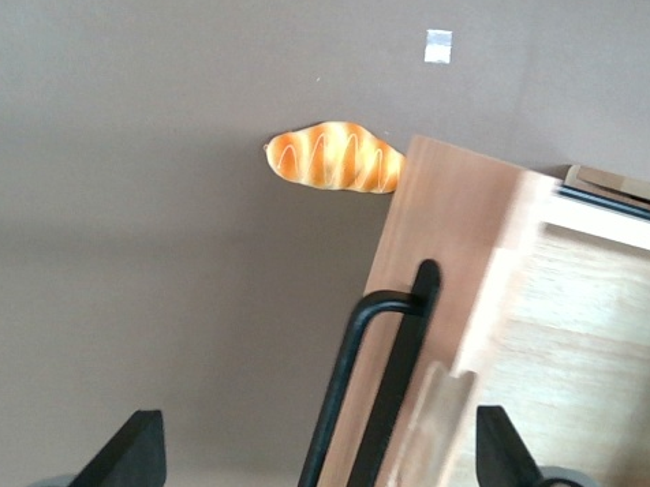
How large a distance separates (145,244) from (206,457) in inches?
9.45

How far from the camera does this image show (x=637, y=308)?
0.350 meters

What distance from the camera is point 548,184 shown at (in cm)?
20.5

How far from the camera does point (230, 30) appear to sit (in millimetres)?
456

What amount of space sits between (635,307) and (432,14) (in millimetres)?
308

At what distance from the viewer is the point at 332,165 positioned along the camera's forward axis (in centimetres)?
46.6

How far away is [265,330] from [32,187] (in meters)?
0.247

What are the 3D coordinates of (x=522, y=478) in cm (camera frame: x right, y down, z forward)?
(4.2, 5.0, 11.1)

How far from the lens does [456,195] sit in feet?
0.824

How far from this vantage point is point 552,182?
0.671 feet

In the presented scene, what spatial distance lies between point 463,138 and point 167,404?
0.400 metres

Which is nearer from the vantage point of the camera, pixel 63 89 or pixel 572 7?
pixel 63 89

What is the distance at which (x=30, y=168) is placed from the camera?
1.525 feet

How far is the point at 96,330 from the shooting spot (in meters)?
0.515

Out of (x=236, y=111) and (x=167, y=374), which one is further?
(x=167, y=374)

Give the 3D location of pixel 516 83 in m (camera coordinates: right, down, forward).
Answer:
(0.191, -0.159, 0.510)

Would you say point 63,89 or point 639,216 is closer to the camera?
point 639,216
